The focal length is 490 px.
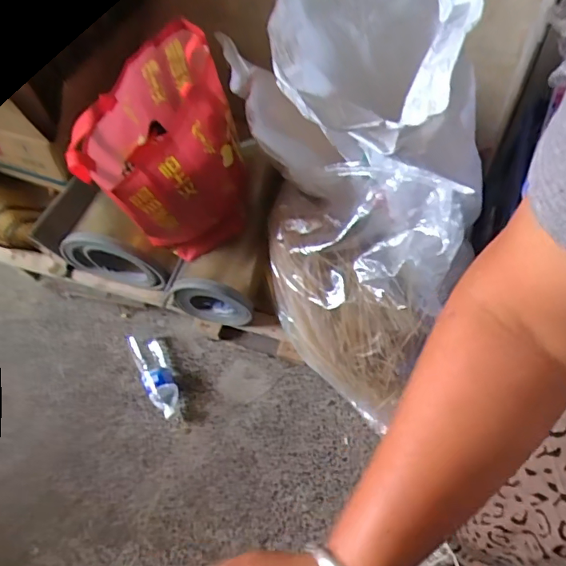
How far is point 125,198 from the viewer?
791mm

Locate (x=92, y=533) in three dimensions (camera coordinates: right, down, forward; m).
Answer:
(-0.395, 0.519, 1.014)

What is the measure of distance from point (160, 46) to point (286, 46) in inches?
10.50

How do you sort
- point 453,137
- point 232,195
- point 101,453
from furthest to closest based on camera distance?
1. point 101,453
2. point 232,195
3. point 453,137

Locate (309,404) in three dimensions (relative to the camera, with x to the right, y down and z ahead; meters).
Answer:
(0.061, 0.276, 1.117)

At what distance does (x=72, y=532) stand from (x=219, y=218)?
72.2cm

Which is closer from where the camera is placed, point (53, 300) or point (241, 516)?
point (241, 516)

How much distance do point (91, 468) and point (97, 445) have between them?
0.05 meters

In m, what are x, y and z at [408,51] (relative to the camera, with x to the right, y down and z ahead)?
(0.256, -0.473, 1.001)

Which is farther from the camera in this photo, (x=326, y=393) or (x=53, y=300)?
(x=53, y=300)

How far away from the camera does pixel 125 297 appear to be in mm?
1237

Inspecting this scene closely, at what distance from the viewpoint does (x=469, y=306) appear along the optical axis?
281 mm

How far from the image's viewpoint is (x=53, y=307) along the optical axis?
1.30 meters

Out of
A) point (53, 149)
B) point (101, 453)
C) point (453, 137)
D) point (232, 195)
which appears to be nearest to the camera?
point (453, 137)

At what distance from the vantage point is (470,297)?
0.931ft

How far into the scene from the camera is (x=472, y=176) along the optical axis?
0.81 m

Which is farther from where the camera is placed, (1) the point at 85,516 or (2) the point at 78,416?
(2) the point at 78,416

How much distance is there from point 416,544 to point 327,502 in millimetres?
797

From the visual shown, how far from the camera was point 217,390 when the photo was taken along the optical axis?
1149 millimetres

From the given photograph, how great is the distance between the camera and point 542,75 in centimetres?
93.7

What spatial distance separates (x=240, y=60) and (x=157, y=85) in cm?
20.1

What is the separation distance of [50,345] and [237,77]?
798 millimetres

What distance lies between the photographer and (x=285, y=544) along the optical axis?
0.98 meters
